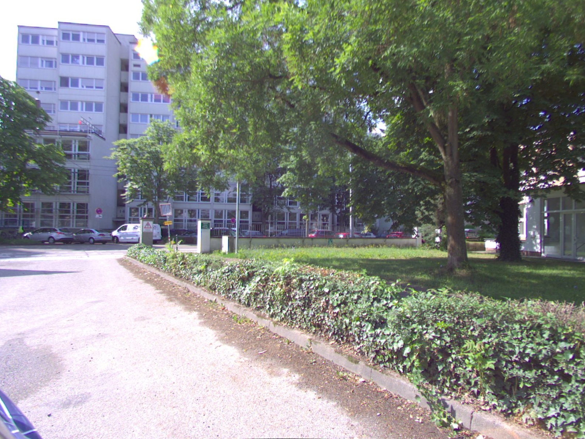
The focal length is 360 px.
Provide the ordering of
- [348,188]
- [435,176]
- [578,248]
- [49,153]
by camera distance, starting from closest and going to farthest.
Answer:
[435,176]
[578,248]
[49,153]
[348,188]

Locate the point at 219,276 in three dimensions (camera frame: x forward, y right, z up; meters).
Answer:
(7.73, -1.56, -1.16)

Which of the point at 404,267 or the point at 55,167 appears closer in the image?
the point at 404,267

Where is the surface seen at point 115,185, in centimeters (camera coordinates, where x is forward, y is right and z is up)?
(4684, -2290, 431)

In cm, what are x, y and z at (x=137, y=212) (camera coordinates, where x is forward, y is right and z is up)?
(5082, -2173, 95)

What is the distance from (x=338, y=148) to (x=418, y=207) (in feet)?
25.7

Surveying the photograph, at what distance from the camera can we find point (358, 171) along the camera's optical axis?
1700 centimetres

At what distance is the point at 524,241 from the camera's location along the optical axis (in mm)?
15160

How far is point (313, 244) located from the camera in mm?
23375

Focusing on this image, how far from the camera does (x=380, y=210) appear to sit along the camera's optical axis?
15.0 m

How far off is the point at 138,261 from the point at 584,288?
1396 cm

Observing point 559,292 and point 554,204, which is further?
point 554,204

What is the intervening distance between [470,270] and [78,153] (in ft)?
140

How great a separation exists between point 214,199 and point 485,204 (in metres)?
44.2

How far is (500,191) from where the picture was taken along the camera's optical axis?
1358 cm

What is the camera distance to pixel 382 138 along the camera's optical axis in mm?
11326

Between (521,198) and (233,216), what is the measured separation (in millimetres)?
39999

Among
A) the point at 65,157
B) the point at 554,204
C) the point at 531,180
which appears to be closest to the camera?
the point at 531,180

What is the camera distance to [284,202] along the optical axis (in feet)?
184

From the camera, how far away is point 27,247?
80.1ft

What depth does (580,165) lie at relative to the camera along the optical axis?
12.7 m

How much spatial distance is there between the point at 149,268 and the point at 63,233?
966 inches

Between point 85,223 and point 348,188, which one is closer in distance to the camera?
point 85,223
